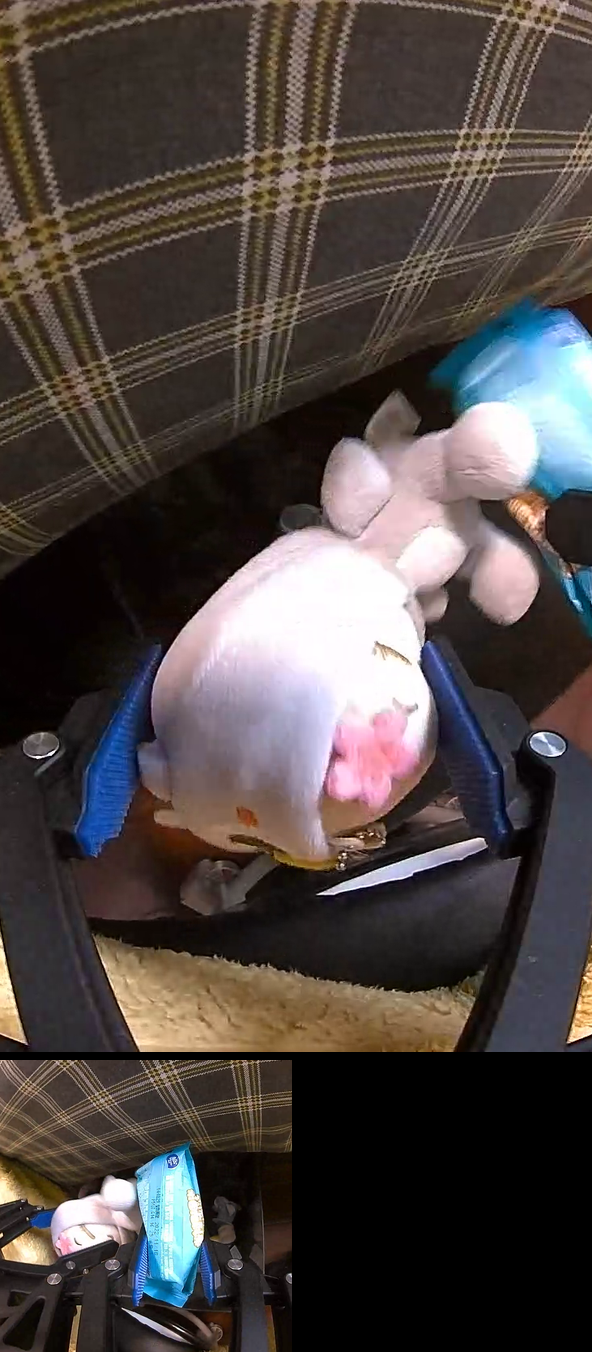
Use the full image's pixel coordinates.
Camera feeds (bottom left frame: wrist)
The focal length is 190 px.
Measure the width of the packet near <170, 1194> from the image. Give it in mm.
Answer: 32 millimeters
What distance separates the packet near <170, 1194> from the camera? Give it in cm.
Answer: 10.3 centimeters
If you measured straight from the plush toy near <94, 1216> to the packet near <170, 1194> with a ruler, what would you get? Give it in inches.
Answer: 3.1 inches
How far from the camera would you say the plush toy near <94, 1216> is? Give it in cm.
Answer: 14.7 centimeters
